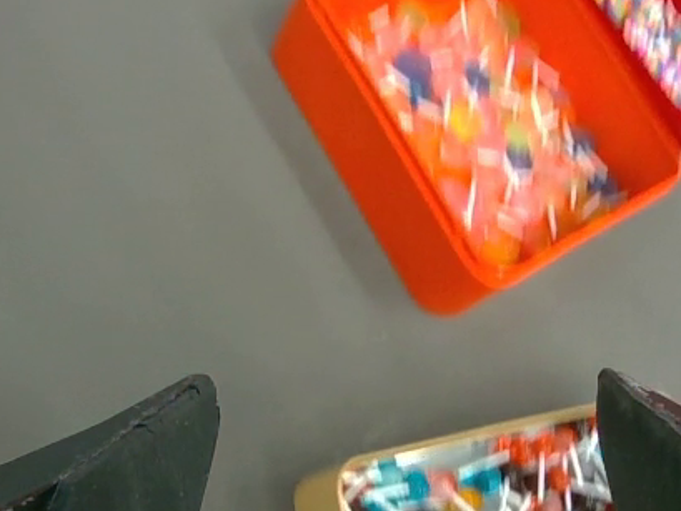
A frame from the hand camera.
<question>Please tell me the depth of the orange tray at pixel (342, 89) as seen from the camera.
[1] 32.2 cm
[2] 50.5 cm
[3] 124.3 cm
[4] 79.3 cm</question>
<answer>[1] 32.2 cm</answer>
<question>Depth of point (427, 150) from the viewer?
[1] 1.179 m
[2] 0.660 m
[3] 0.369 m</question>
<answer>[3] 0.369 m</answer>
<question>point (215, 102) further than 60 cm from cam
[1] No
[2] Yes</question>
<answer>[1] No</answer>
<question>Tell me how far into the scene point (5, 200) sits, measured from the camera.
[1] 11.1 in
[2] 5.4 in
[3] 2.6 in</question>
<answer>[1] 11.1 in</answer>
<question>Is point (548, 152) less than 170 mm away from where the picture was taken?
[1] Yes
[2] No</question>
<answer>[2] No</answer>
